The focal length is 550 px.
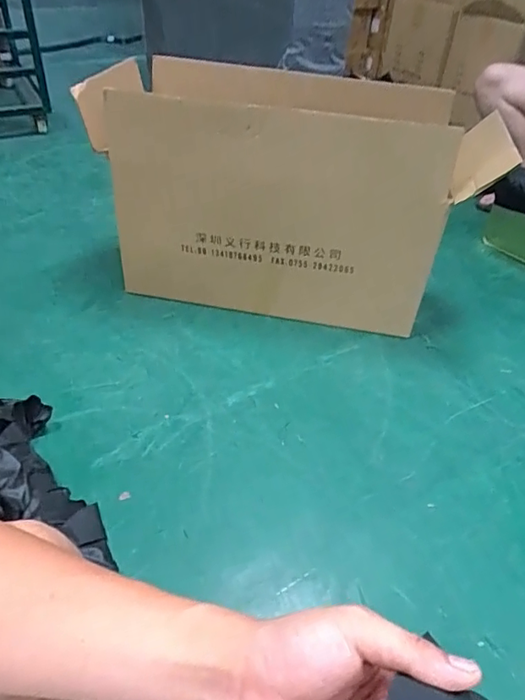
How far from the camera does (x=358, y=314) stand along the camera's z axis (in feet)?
4.54

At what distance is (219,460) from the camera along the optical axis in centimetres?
110.4

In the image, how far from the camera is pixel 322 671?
0.28 m

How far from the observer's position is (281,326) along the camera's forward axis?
4.592 ft

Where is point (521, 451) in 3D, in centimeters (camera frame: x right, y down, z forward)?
(54.9, 21.6, 115.6)

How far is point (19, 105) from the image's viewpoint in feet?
6.98

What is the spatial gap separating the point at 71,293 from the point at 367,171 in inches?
32.34

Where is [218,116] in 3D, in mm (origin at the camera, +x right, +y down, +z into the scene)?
(-96, -510, 1190)

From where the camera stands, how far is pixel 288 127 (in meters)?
1.16

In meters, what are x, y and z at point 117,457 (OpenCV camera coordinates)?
(-0.286, 0.213, 1.081)

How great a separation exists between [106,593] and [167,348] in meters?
1.02

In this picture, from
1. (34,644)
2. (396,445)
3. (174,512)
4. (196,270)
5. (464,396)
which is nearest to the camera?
(34,644)

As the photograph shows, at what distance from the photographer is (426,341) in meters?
1.39

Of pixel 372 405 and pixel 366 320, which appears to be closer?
pixel 372 405

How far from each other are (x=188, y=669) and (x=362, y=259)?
44.46 inches

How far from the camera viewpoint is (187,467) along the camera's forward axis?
3.566 ft

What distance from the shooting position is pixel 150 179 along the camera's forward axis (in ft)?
4.73

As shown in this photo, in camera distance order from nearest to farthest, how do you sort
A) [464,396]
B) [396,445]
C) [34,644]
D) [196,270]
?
[34,644] → [396,445] → [464,396] → [196,270]

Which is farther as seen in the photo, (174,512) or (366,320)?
(366,320)

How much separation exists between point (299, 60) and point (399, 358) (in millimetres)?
1050

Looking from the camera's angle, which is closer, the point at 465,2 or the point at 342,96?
the point at 342,96

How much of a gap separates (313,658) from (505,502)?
0.91 metres

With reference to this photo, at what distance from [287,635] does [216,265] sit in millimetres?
1152
